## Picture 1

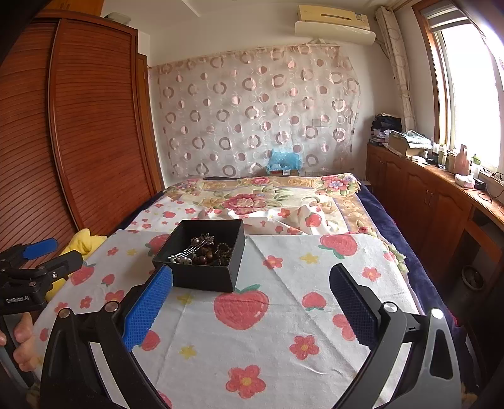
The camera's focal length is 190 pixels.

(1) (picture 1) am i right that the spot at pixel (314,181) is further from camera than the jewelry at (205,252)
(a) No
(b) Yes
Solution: b
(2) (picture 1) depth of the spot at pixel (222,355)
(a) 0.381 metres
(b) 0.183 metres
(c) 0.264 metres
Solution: b
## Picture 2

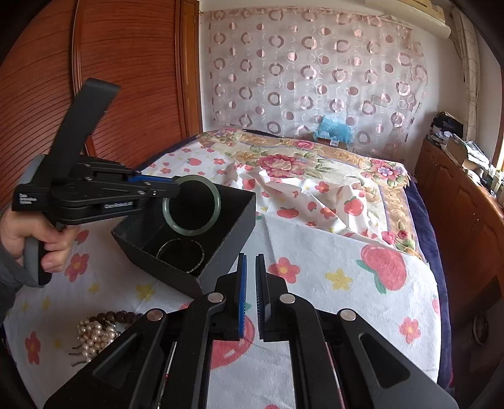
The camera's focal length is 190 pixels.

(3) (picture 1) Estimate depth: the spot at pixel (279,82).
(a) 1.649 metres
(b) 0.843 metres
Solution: a
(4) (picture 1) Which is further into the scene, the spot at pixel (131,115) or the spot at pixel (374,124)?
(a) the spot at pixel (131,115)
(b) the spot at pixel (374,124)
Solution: b
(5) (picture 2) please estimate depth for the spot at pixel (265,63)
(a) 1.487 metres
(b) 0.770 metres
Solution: a
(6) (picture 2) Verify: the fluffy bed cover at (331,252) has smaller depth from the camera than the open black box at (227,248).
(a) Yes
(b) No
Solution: b
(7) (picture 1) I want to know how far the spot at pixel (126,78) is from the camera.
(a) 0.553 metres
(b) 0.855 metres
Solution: b
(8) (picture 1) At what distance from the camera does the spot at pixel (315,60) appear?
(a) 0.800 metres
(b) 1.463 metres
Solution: b
